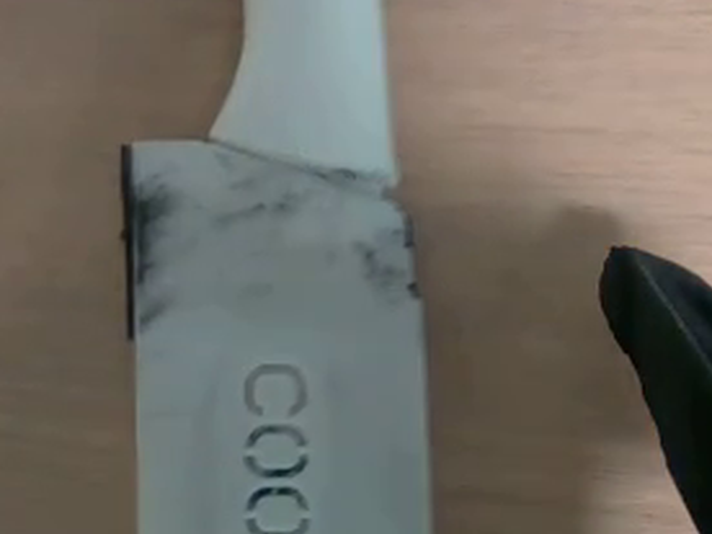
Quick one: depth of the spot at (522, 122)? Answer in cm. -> The camera is 17.1 cm from the spot at (522, 122).
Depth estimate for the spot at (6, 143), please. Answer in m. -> Somewhere near 0.156 m.
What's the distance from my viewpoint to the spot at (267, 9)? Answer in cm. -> Maybe 14.6 cm.
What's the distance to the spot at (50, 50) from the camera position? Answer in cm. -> 16.2 cm or so.
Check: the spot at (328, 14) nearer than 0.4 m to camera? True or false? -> true
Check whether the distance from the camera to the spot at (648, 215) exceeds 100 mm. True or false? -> true
